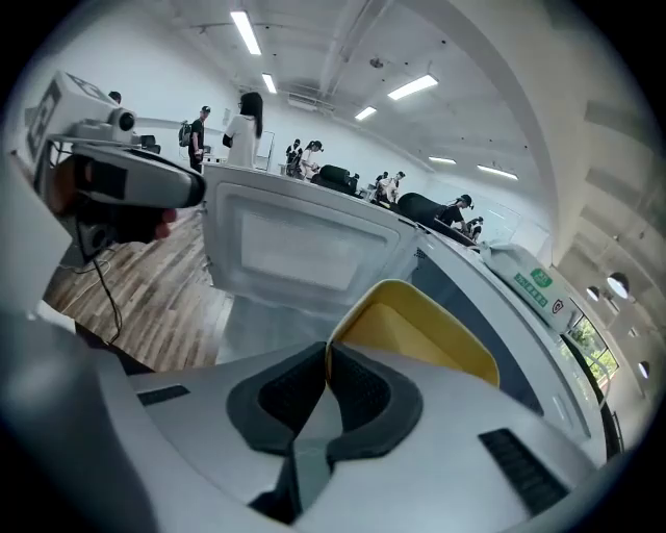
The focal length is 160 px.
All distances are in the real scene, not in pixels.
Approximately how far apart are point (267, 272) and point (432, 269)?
0.324 m

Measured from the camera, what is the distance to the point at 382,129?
4.470 metres

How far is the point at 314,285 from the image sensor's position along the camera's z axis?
0.305m

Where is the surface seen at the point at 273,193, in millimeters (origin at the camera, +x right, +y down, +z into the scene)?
(-82, -98, 204)

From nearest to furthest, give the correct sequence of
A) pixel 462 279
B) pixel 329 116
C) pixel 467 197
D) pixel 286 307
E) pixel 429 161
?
pixel 462 279 < pixel 286 307 < pixel 467 197 < pixel 329 116 < pixel 429 161

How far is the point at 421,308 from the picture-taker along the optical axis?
142mm

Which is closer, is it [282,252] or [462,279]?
[462,279]

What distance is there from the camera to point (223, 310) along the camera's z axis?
1.004 meters

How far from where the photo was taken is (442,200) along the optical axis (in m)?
4.814

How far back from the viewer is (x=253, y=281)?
29.1 centimetres

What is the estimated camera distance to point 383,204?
3745 millimetres

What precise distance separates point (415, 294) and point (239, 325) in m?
0.302

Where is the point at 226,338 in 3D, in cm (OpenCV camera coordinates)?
(-18.9, 13.7, 23.7)

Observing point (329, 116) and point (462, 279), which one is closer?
point (462, 279)

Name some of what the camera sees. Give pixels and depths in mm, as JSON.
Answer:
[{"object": "yellow container", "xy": [421, 324], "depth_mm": 144}]

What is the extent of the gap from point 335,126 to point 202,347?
6.414 m

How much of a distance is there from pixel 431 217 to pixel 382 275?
605 millimetres

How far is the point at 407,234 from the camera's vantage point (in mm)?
242
